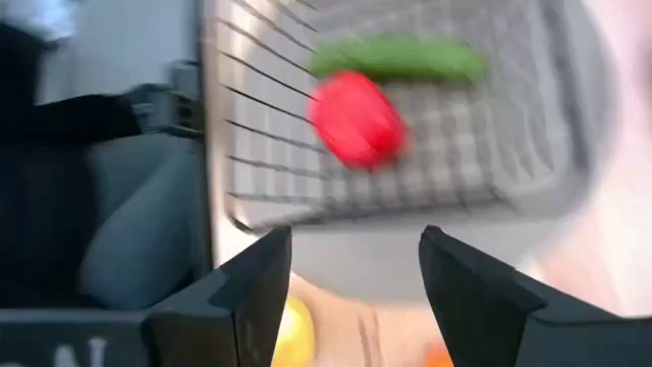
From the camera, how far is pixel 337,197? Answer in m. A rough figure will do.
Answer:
0.34
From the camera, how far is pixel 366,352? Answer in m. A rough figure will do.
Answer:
0.32
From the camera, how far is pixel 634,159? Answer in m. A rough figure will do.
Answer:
0.26
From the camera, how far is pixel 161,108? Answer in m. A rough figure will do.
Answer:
0.37
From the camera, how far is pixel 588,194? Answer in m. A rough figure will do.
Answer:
0.27
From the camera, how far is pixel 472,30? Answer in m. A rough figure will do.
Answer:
0.31
